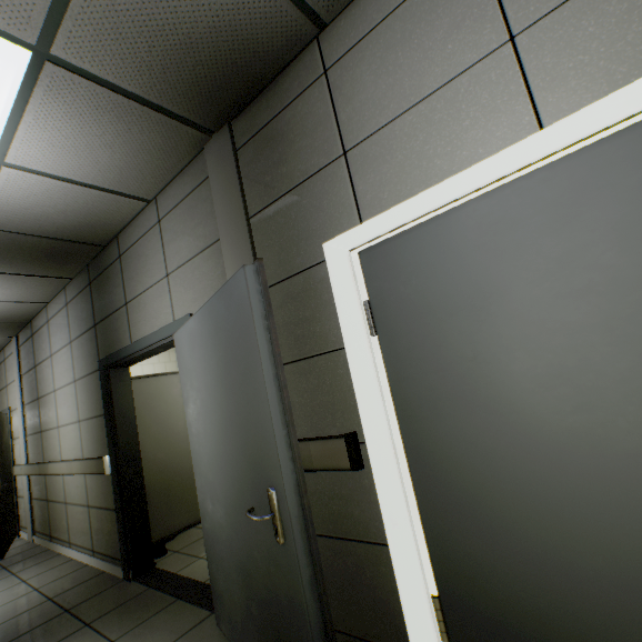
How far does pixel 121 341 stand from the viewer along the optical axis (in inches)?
141

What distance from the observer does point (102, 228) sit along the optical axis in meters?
3.40

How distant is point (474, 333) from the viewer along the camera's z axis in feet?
4.69

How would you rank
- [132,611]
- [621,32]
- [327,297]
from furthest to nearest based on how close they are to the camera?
[132,611] → [327,297] → [621,32]

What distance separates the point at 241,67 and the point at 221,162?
1.97 ft

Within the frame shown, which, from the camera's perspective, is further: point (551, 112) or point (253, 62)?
point (253, 62)

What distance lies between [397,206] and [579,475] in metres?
1.28

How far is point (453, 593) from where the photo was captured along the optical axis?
4.88 feet

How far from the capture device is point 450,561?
4.91ft

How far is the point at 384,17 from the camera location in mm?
1703

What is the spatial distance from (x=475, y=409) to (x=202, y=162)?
8.13ft

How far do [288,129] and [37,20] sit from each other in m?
1.19

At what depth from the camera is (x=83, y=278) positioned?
4202mm

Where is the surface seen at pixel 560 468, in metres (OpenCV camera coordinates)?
(0.86, 0.53, 1.24)

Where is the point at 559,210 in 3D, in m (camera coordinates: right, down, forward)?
(0.85, -0.39, 1.25)

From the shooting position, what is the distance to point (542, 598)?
1.28 m

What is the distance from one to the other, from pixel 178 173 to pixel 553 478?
3.08m

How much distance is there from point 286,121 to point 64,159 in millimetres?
1562

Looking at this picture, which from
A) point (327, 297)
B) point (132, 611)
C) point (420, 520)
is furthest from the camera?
point (132, 611)

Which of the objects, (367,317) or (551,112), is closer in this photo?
(551,112)

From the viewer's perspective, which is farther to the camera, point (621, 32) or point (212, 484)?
point (212, 484)

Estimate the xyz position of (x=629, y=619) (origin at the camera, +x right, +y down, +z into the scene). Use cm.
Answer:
(101, 98, 112)

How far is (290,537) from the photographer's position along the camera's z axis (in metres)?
1.42
